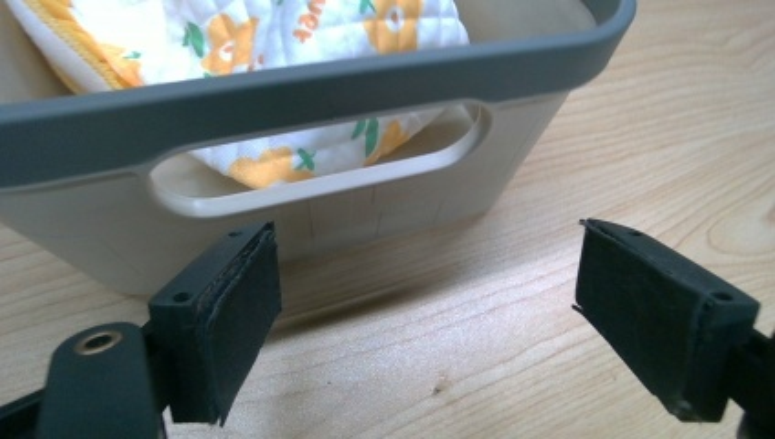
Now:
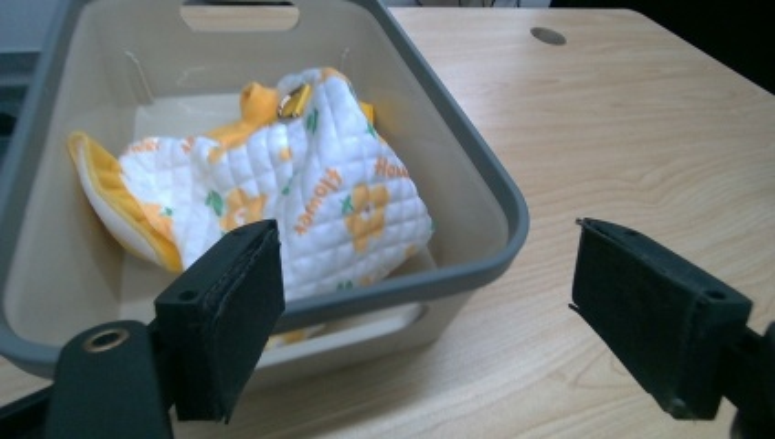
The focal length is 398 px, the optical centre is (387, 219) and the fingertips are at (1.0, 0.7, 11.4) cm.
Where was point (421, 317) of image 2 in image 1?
[477, 145]
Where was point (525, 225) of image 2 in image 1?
[630, 8]
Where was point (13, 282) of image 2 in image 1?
out of view
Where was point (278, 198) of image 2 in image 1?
[273, 13]
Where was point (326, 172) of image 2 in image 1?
out of view
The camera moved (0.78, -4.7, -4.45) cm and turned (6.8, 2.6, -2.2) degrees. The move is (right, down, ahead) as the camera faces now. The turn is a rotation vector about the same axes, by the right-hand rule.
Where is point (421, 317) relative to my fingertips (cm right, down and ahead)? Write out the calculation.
Same point in image 1: (477, 145)
Lens distortion: small
Corrected for the turn = (477, 145) rotated by (-6.8, -2.6, 2.2) degrees = (459, 197)
Parallax in y = 197 - 317 = -120 px
Pixels from centre = 197 - 219 = -22 px
Depth = (focal length * move down - pixels from centre * move ahead) / parallax = (398 * (-4.7) - (-22) * (-4.45)) / (-120) = (-1870.6 - 97.9) / (-120) = -1968.5 / (-120) = 16.4 cm
Right of the camera = (x - centre x) * depth / focal length = (421 - 387) * 16.4 / 398 = 1.4 cm
Down from the camera = (y - centre y) * depth / focal length = (317 - 219) * 16.4 / 398 = 4.0 cm
From the fingertips = (right, down, depth) - fingertips = (1.4, 4.0, 16.4) - (1.0, 0.7, 11.4) = (0.4, 3.3, 5.0) cm
If I closed now, would that point be between the fingertips? no
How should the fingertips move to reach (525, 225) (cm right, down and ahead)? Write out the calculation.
Same point in image 1: (630, 8)
Lens distortion: small
Corrected for the turn = (630, 8) rotated by (-6.8, -2.6, 2.2) degrees = (601, 78)
Parallax in y = 78 - 225 = -147 px
Pixels from centre = 78 - 219 = -141 px
Depth = (focal length * move down - pixels from centre * move ahead) / parallax = (398 * (-4.7) - (-141) * (-4.45)) / (-147) = (-1870.6 - 627.45) / (-147) = -2498.05 / (-147) = 17.0 cm
Right of the camera = (x - centre x) * depth / focal length = (525 - 387) * 17.0 / 398 = 5.9 cm
Down from the camera = (y - centre y) * depth / focal length = (225 - 219) * 17.0 / 398 = 0.3 cm
From the fingertips = (right, down, depth) - fingertips = (5.9, 0.3, 17.0) - (1.0, 0.7, 11.4) = (4.9, -0.4, 5.6) cm
If I closed now, would that point be between the fingertips? no
